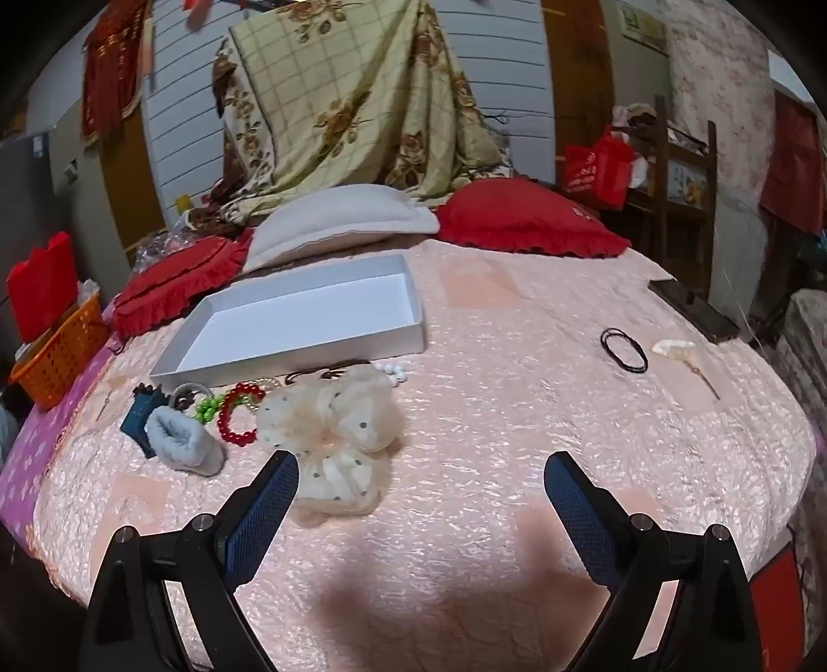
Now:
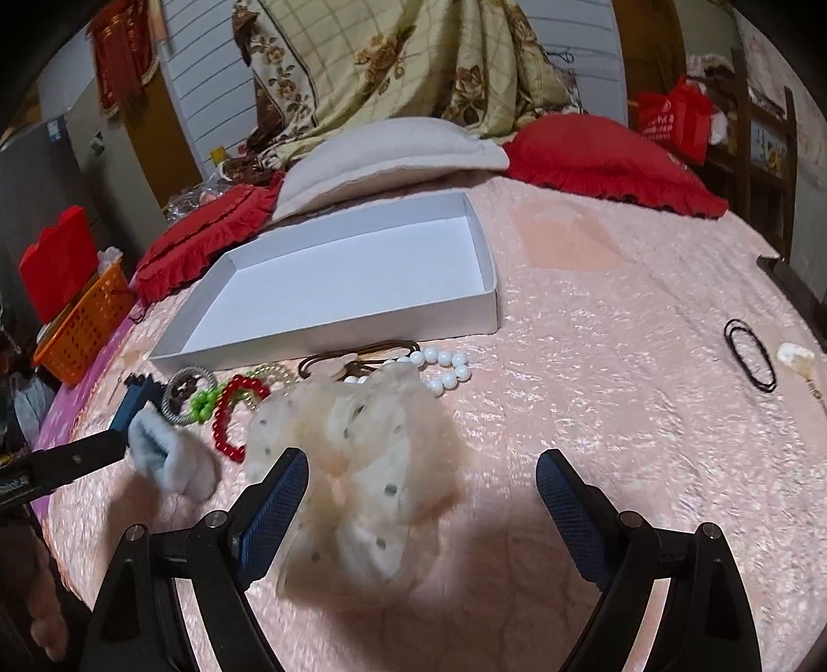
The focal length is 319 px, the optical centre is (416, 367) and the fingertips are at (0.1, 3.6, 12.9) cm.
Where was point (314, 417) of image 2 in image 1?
[306, 401]
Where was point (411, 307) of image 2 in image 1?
[365, 335]
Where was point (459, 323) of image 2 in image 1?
[397, 346]
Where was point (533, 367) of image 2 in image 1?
[449, 370]
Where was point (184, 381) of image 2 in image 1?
[184, 394]
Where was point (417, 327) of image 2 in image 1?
[368, 351]
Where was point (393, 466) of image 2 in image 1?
[364, 413]
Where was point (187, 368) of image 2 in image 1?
[188, 384]
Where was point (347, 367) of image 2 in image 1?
[322, 375]
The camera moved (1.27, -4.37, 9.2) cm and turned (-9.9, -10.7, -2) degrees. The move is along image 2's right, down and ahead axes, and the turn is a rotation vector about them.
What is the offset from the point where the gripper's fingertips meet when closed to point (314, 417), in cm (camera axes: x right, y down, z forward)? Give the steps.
In image 1: (306, 401)
Lens distortion: small
Corrected for the turn = (306, 401) rotated by (9.9, 10.7, 2) degrees = (370, 343)
Parallax in y = 343 − 417 = -74 px
Pixels from centre = 343 − 367 = -24 px
Depth = (focal length × move down − pixels from centre × move ahead) ÷ parallax = (319 × (-4.37) − (-24) × 9.2) ÷ (-74) = (-1394.03 − (-220.8)) ÷ (-74) = -1173.23 ÷ (-74) = 15.9 cm
Right of the camera ≈ -5.3 cm
Down from the camera ≈ 2.6 cm
Offset = (right, down, depth) − fingertips = (-5.3, 2.6, 15.9) − (0.1, 3.6, 12.9) = (-5.4, -1.0, 3.0) cm
If I closed now, would that point be between the fingertips? no
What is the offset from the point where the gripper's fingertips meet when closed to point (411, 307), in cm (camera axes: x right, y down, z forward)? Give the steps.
In image 1: (365, 335)
Lens distortion: small
Corrected for the turn = (365, 335) rotated by (9.9, 10.7, 2) degrees = (427, 278)
Parallax in y = 278 − 307 = -29 px
Pixels from centre = 278 − 367 = -89 px
Depth = (focal length × move down − pixels from centre × move ahead) ÷ parallax = (319 × (-4.37) − (-89) × 9.2) ÷ (-29) = (-1394.03 − (-818.8)) ÷ (-29) = -575.23 ÷ (-29) = 19.8 cm
Right of the camera = (x − centre x) × depth ÷ focal length = (411 − 416) × 19.8 ÷ 319 = -0.3 cm
Down from the camera = (y − centre y) × depth ÷ focal length = (307 − 367) × 19.8 ÷ 319 = -3.7 cm
Offset = (right, down, depth) − fingertips = (-0.3, -3.7, 19.8) − (0.1, 3.6, 12.9) = (-0.4, -7.3, 6.9) cm
If I closed now, would that point be between the fingertips? no
